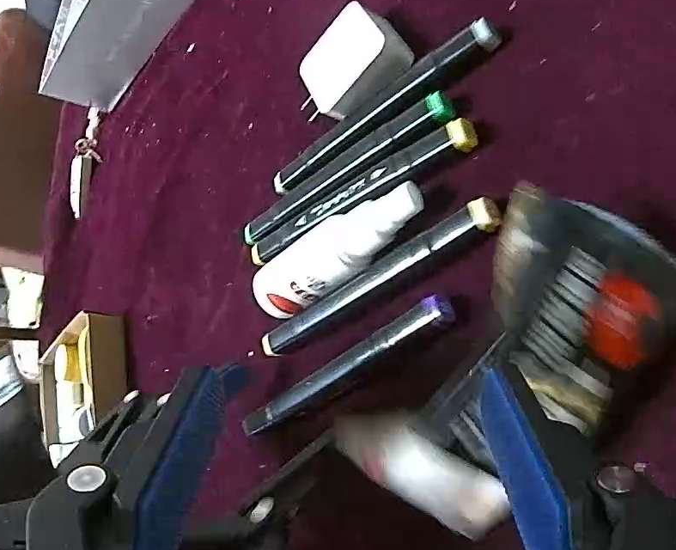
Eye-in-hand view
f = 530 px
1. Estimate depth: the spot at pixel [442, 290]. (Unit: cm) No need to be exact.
21
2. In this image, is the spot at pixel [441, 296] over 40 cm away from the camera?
nope
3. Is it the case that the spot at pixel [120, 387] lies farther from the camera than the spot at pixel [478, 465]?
yep
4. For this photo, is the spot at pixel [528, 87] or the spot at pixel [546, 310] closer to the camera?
spot at pixel [546, 310]
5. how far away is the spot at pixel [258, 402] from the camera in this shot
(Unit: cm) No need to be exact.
28
